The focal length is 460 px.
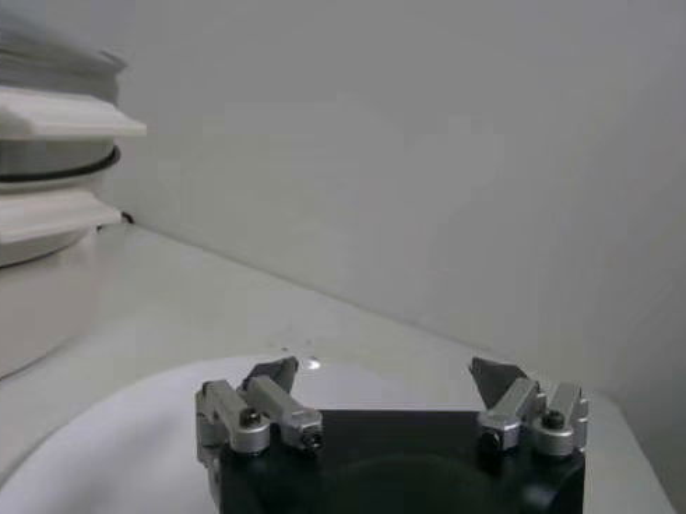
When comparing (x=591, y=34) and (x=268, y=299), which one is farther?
(x=268, y=299)

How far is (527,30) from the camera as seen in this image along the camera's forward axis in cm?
44.9

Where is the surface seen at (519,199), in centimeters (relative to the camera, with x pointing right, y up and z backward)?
(19.4, 6.4, -49.3)

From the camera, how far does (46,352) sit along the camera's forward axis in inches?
13.69

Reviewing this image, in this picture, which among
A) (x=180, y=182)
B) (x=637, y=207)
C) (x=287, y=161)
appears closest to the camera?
(x=637, y=207)

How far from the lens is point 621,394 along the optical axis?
0.52 m

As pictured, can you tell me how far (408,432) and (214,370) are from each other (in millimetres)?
238

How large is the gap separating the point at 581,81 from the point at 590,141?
6.0cm

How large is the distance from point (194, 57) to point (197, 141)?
0.325 ft

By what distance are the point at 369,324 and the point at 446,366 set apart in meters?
0.10

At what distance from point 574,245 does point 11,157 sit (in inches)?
19.50

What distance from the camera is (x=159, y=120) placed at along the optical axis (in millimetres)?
593

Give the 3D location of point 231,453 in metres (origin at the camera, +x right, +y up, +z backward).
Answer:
(-0.034, -0.060, -0.142)

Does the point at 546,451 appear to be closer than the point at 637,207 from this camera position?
Yes

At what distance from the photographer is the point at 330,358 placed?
0.46m

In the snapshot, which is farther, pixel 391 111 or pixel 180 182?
pixel 180 182

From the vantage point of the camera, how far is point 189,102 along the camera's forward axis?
0.58 meters

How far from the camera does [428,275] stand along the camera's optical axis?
546 millimetres

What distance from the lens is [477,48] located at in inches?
18.38

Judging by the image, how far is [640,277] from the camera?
477 millimetres

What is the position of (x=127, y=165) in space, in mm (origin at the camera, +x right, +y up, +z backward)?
(-287, 122, -623)

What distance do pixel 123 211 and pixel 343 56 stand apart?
1.205 feet

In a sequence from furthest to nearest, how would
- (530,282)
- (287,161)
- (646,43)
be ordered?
(287,161)
(530,282)
(646,43)
